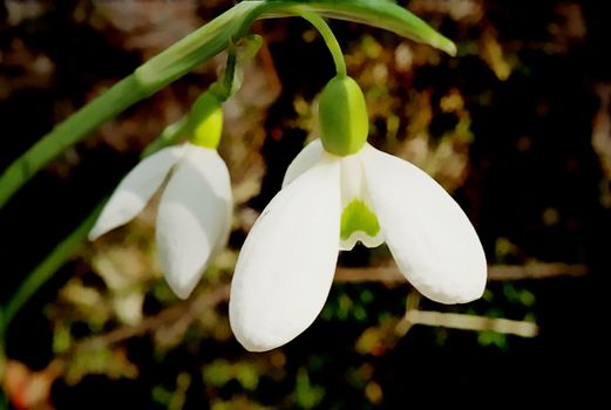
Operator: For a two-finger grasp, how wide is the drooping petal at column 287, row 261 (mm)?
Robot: 10 mm.
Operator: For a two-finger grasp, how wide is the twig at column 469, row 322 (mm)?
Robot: 2 mm.
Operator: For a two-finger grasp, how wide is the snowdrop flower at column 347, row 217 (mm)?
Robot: 26 mm.
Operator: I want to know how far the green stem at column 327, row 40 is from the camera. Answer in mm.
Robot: 174 mm.
